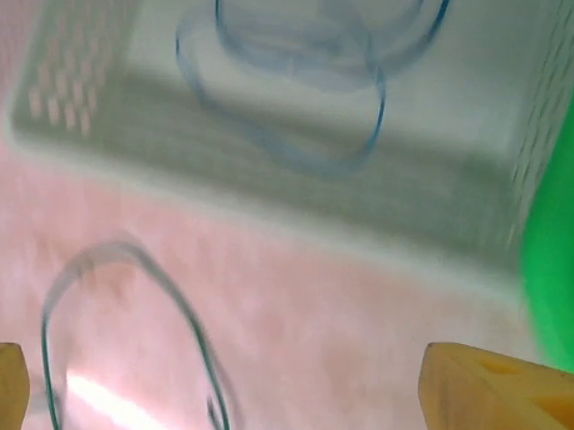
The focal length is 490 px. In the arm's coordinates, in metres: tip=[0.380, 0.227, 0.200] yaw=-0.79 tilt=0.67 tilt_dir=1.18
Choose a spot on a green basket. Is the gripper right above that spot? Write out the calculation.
Green basket: at (572, 238)
Going straight down, the gripper lands at: (320, 297)
Gap right in the picture ≈ 0.093 m
Gap up in the picture ≈ 0.027 m
Picture right, in the arm's axes = (cos(yaw), sin(yaw)) = (cos(-0.79), sin(-0.79)) = (0.704, -0.710)
Picture up, in the arm's axes = (-sin(yaw), cos(yaw)) = (0.710, 0.704)
Move = gap right × picture right + gap up × picture up = 0.093 × (0.704, -0.710) + 0.027 × (0.710, 0.704) = (0.085, -0.047) m
Goal = tip + move = (0.380, 0.227) + (0.085, -0.047) = (0.465, 0.180) m
Distance to move = √(0.085² + (-0.047)²) = 0.097 m
Lined up (within 0.02 m)? 0.097 ≥ 0.02, so no
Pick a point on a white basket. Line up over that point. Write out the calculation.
White basket: at (102, 102)
Going straight down, the gripper lands at: (320, 297)
Gap right in the picture ≈ -0.130 m
Gap up in the picture ≈ 0.119 m
Picture right, in the arm's axes = (cos(yaw), sin(yaw)) = (cos(-0.79), sin(-0.79)) = (0.704, -0.710)
Picture up, in the arm's axes = (-sin(yaw), cos(yaw)) = (0.710, 0.704)
Move = gap right × picture right + gap up × picture up = -0.130 × (0.704, -0.710) + 0.119 × (0.710, 0.704) = (-0.007, 0.176) m
Goal = tip + move = (0.380, 0.227) + (-0.007, 0.176) = (0.373, 0.403) m
Distance to move = √((-0.007)² + 0.176²) = 0.176 m
Lined up before moving (within 0.02 m)? 0.176 ≥ 0.02, so no
